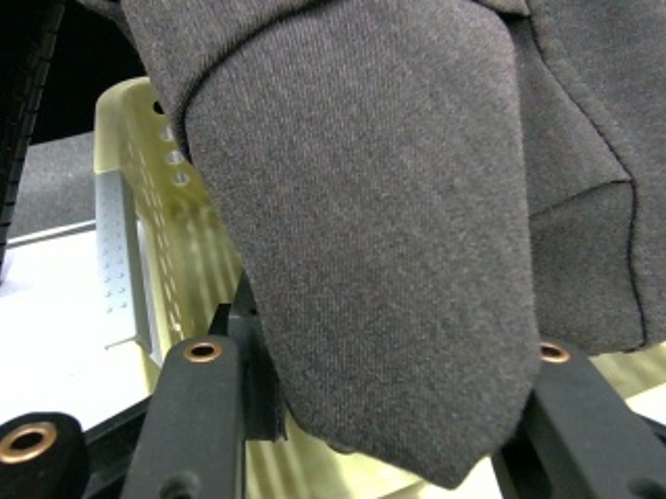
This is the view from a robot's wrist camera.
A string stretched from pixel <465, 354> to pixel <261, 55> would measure 0.057 m.
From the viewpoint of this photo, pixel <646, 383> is 0.216 m away.
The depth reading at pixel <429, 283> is 0.063 m.
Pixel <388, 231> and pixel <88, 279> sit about 0.228 m from each other.
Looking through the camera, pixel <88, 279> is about 0.240 m away.
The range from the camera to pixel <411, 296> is 0.063 m.
